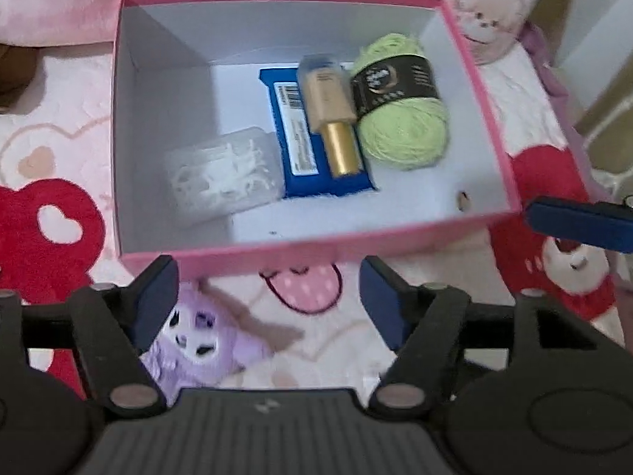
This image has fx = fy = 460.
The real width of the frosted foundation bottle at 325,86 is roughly 4.1 cm.
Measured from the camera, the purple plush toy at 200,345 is 31.2 cm away.
